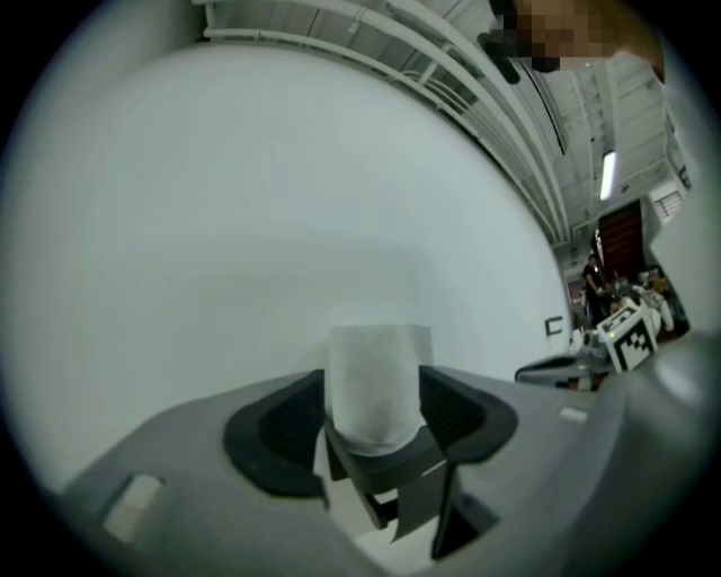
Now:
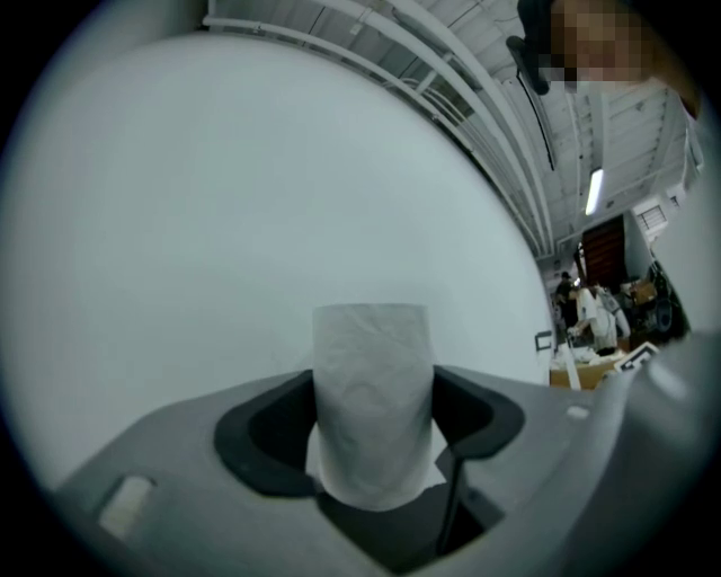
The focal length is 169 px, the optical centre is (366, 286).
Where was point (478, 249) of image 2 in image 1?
[483, 233]
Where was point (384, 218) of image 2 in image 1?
[390, 205]
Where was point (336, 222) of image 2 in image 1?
[350, 210]
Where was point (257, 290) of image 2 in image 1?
[293, 261]
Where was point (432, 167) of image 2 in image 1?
[436, 157]
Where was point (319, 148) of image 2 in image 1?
[331, 149]
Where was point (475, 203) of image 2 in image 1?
[482, 189]
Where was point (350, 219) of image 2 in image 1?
[361, 207]
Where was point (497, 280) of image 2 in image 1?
[504, 262]
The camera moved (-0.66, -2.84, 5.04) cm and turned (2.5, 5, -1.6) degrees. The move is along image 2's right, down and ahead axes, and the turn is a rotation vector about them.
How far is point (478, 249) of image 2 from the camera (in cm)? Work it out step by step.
Match in image 1: (483, 233)
Lens distortion: too large to triangulate
Estimated depth ≈ 49.8 cm
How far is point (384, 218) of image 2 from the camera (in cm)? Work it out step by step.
Match in image 1: (390, 205)
Lens distortion: small
Corrected for the turn = (390, 205) rotated by (-2.5, -5, 1.6) degrees = (377, 215)
Parallax in x = 377 - 384 = -7 px, too small to triangulate
Estimated depth ≈ 26.3 cm
